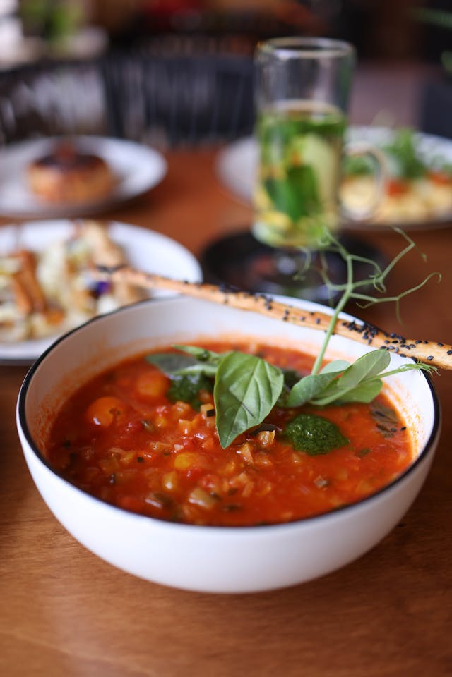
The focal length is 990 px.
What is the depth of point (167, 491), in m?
0.428
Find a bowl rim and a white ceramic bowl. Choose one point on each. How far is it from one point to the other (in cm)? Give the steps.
Bowl rim: pixel (217, 528), depth ≈ 36.6 cm
White ceramic bowl: pixel (203, 542), depth ≈ 36.7 cm
Offset in the image plane ≈ 0.8 cm
Depth offset = 36.7 - 36.6 = 0.1 cm
Distance = sqrt(offset in the image plane^2 + depth offset^2) = sqrt(0.8^2 + 0.1^2) = 0.8 cm
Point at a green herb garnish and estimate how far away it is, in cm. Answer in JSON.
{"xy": [280, 387], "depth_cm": 44.4}
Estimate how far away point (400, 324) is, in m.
0.612
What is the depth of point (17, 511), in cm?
46.1
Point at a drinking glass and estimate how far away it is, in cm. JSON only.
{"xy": [304, 141], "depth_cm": 66.8}
